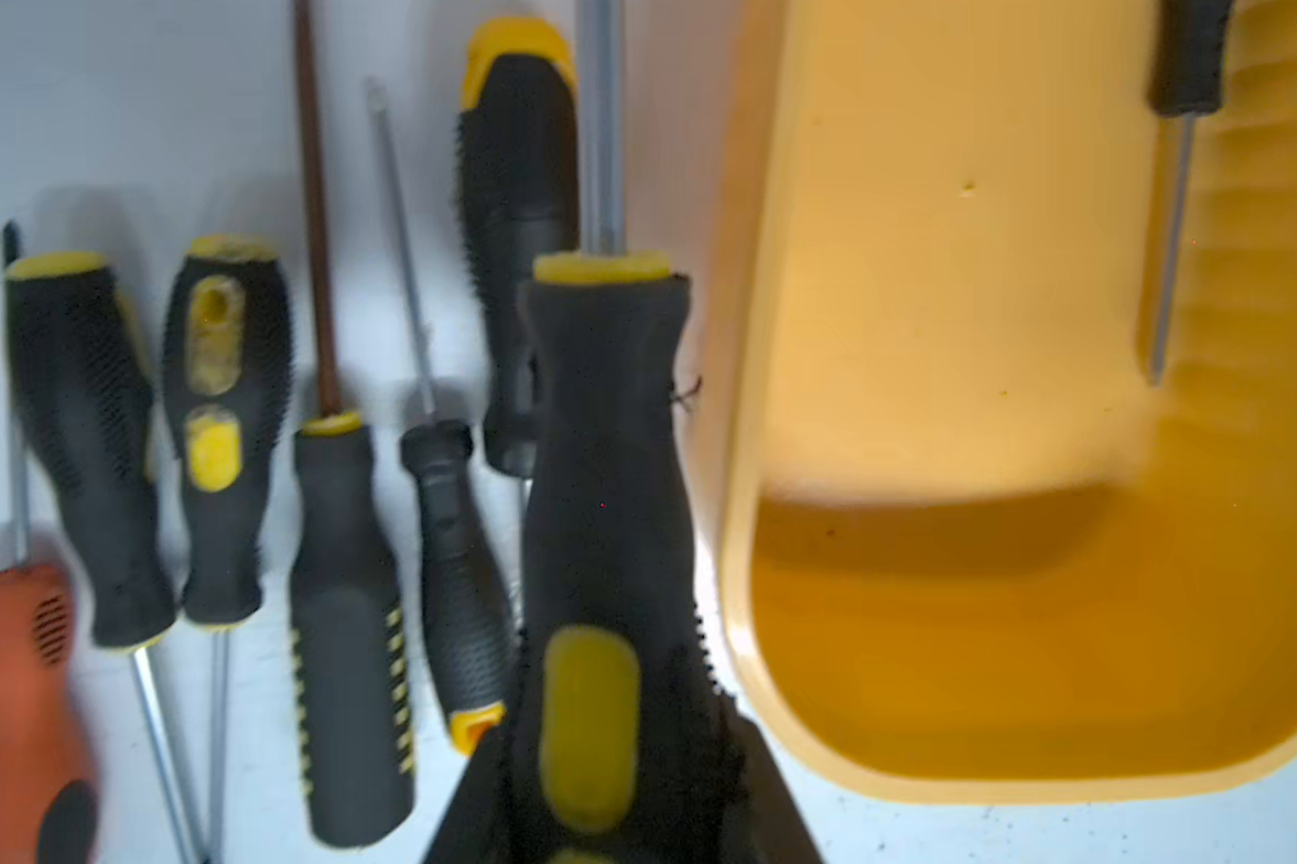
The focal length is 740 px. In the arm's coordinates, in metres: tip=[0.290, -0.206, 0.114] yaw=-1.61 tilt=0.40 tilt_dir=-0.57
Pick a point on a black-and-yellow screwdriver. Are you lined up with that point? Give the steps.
Black-and-yellow screwdriver: at (603, 474)
Spot straight below the gripper: (610, 752)
Gap right in the image ≈ -0.003 m
Gap up in the image ≈ 0.039 m
Image right, in the arm's axes = (cos(yaw), sin(yaw)) = (cos(-1.61), sin(-1.61)) = (-0.039, -0.999)
Image up, in the arm's axes = (-sin(yaw), cos(yaw)) = (0.999, -0.039)
Move = gap right × image right + gap up × image up = -0.003 × (-0.039, -0.999) + 0.039 × (0.999, -0.039) = (0.039, 0.001) m
Target = tip + move = (0.290, -0.206) + (0.039, 0.001) = (0.329, -0.205) m
Distance to move = √(0.039² + 0.001²) = 0.039 m
Lined up (within 0.02 m)? 0.039 ≥ 0.02, so no
